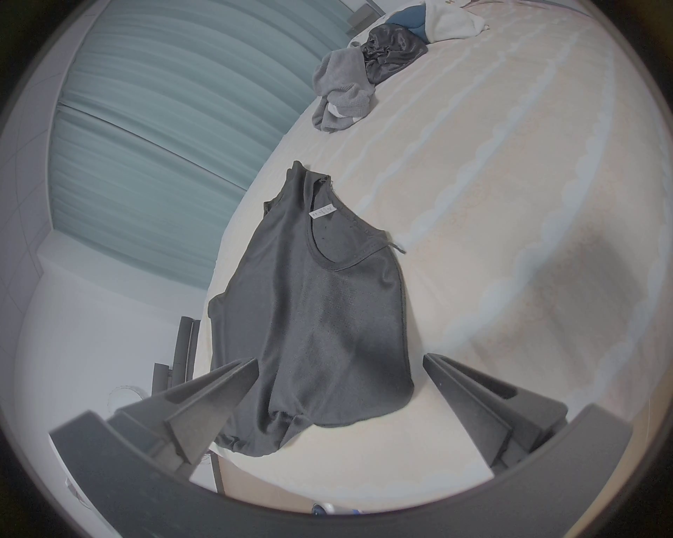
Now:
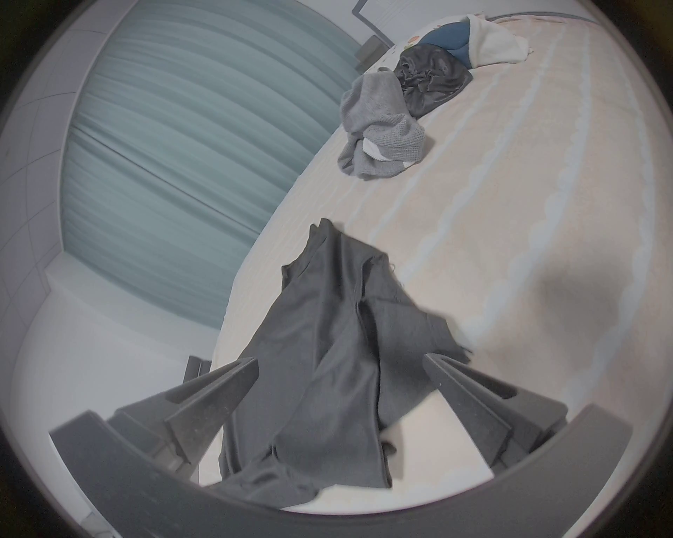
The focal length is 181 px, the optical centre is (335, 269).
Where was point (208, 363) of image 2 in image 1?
[198, 322]
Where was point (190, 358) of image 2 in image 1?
[182, 319]
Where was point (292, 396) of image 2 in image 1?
[265, 283]
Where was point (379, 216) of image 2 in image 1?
[331, 155]
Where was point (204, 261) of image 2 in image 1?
[193, 221]
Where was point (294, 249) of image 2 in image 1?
[275, 191]
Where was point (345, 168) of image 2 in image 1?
[317, 125]
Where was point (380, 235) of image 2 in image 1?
[329, 166]
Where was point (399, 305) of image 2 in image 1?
[330, 200]
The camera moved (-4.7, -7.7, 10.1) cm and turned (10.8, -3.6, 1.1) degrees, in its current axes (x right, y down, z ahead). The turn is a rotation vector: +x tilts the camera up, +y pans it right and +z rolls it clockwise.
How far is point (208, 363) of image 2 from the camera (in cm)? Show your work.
Same point in image 1: (198, 322)
Lens distortion: too large to triangulate
Estimated depth: about 175.7 cm
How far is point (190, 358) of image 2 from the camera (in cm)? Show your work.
Same point in image 1: (182, 319)
Lens distortion: too large to triangulate
Estimated depth: about 165.4 cm
